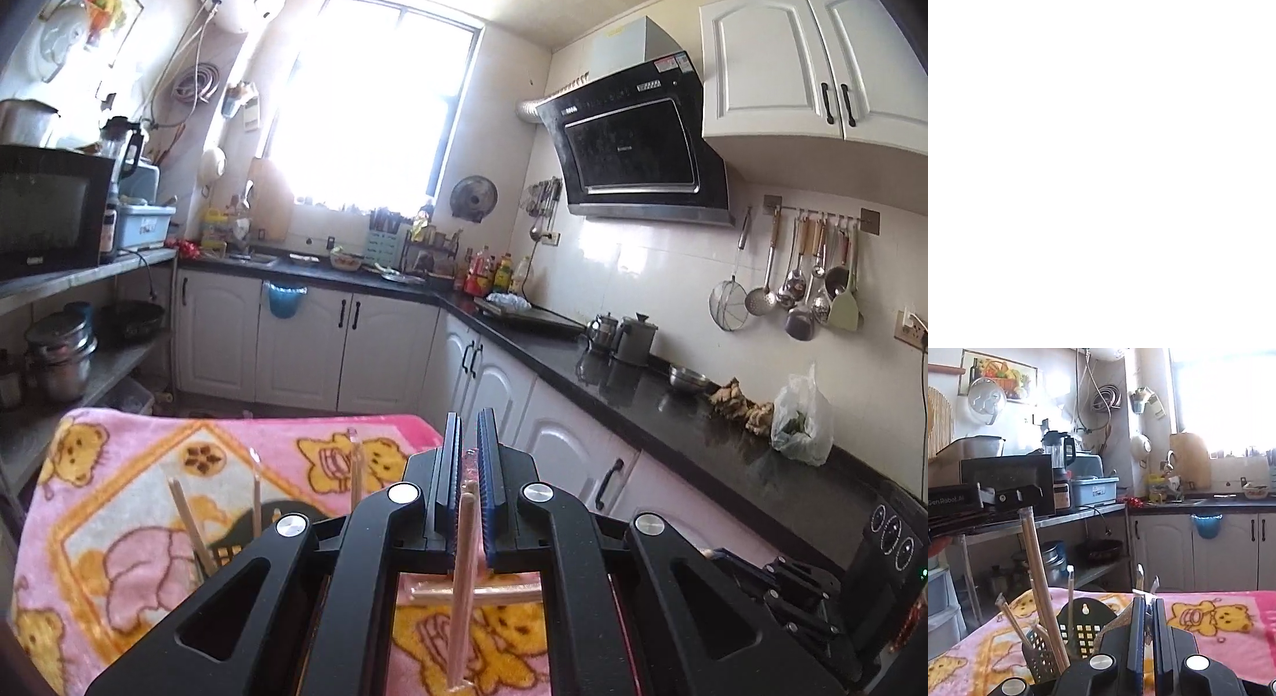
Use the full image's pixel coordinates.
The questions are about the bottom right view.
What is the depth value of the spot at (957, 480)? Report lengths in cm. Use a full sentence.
The distance from the camera to the spot at (957, 480) comes out to 96.3 cm.
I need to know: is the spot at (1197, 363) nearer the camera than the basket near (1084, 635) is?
no
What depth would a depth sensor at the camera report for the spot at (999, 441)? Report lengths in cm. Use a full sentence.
Along the camera's viewing axis, the spot at (999, 441) is 107.1 cm out.
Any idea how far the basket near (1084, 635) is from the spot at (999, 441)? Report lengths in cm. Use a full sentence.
The 3D distance between the basket near (1084, 635) and the spot at (999, 441) comes to 91.5 cm.
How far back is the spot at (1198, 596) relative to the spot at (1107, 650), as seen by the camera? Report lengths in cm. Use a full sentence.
Taking the spot at (1107, 650) as the reference, the spot at (1198, 596) is farther away by 64.7 cm.
